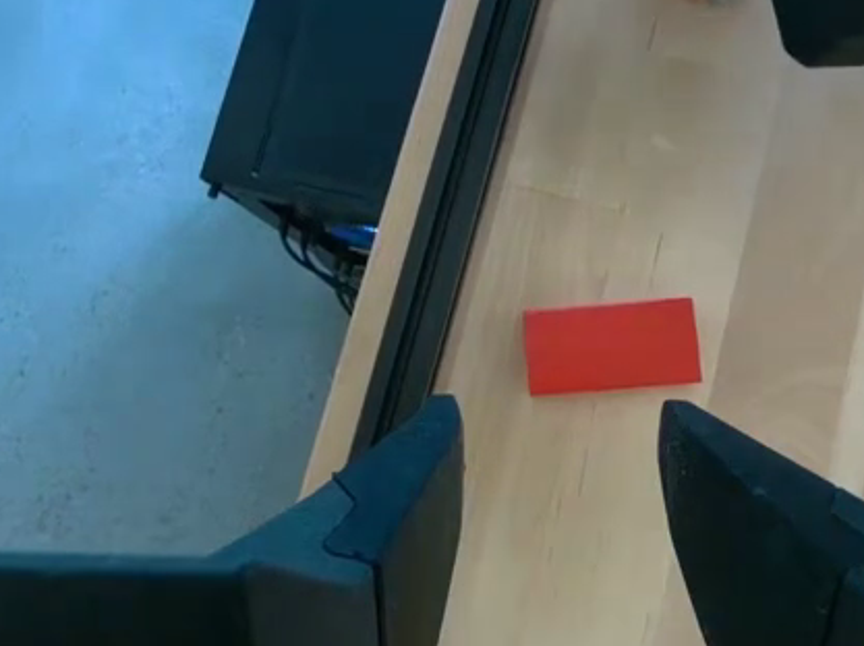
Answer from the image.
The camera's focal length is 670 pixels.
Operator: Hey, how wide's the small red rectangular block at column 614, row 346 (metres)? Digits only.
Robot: 0.030
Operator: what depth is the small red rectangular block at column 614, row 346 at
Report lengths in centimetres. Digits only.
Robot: 23.7
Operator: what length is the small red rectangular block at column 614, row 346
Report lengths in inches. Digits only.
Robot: 2.4
